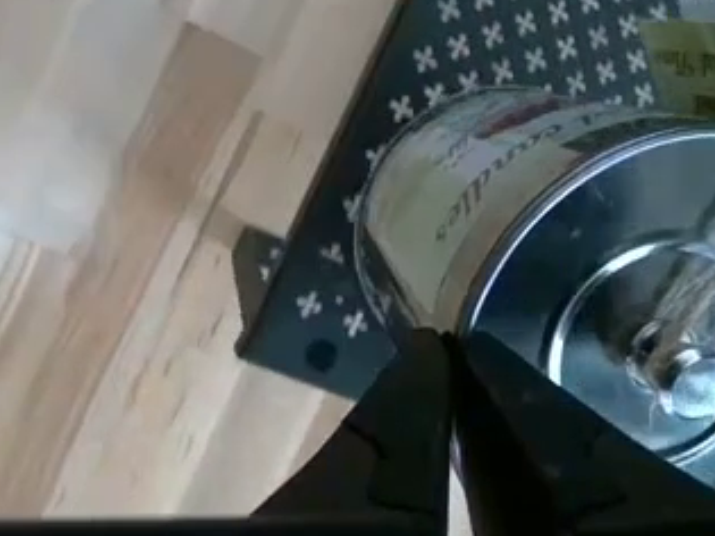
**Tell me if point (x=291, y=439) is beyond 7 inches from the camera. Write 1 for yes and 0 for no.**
1

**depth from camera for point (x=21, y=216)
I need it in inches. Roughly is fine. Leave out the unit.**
13

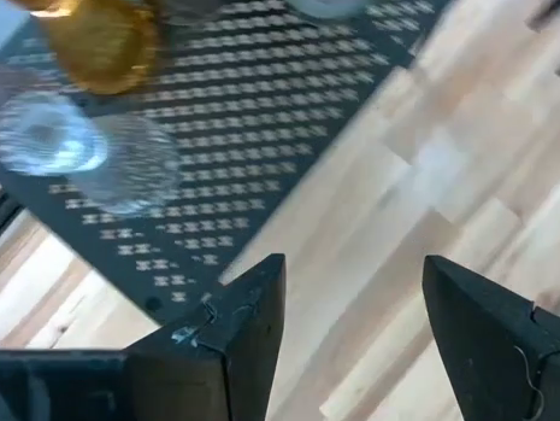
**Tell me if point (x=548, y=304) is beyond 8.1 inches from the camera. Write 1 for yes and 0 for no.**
1

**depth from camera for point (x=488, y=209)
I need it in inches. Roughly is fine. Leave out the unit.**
15

